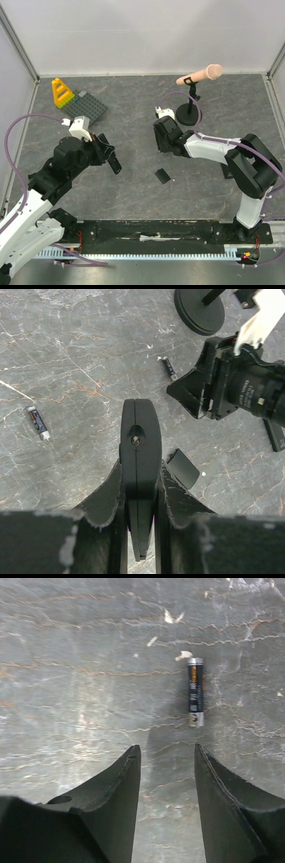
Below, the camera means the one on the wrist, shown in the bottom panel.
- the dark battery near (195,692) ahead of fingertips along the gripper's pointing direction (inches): 1.3
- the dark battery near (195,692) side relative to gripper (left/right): right
